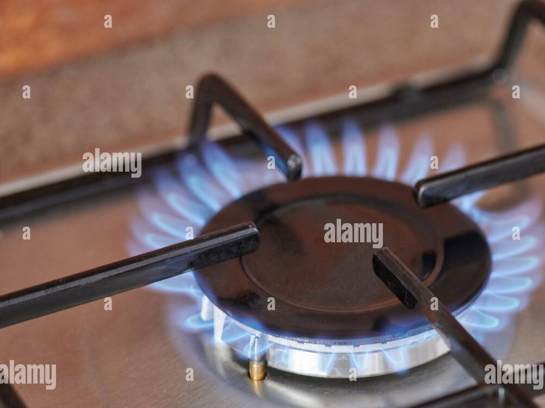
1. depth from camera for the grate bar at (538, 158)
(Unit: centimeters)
37.4 cm or so.
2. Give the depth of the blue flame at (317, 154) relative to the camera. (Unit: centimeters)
Close to 42.0 cm.
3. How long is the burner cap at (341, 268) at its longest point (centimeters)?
It measures roughly 7.3 cm.
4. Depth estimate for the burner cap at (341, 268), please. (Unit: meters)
That's 0.363 m.
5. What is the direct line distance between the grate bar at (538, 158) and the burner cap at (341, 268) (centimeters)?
~5.8 cm
